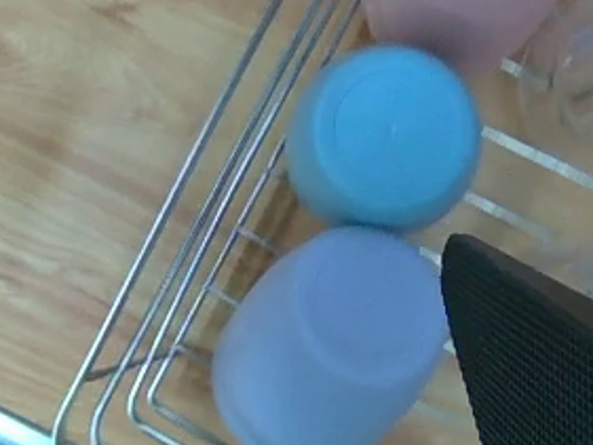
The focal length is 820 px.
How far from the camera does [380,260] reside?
0.27 meters

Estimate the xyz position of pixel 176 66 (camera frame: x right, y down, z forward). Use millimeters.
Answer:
(-59, -76, 392)

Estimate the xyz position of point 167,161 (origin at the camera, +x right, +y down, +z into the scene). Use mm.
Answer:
(-63, -30, 394)

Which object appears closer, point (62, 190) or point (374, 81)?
point (374, 81)

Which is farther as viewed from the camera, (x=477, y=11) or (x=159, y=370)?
(x=159, y=370)

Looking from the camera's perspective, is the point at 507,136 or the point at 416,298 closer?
the point at 416,298

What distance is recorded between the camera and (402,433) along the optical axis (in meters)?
0.40

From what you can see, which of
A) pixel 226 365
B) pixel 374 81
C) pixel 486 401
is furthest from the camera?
pixel 226 365

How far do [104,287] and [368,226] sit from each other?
6.86 inches

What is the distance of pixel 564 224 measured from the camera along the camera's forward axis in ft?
1.28

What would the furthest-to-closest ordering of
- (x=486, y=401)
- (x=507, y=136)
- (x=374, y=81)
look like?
(x=507, y=136)
(x=374, y=81)
(x=486, y=401)

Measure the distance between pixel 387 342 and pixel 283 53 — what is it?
0.17m

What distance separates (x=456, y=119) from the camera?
0.26 metres

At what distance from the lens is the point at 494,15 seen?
26.8 cm

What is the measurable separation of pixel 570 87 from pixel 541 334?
22.9 cm

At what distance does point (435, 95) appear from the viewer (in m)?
0.26

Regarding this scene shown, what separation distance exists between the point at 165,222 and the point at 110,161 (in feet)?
0.13

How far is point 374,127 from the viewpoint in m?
0.26

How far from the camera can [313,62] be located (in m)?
0.39

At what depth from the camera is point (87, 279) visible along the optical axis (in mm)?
397

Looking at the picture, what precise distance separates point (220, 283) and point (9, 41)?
0.529 feet

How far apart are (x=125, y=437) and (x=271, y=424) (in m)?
0.14

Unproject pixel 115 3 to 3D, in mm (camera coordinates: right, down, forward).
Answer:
(-90, -109, 392)
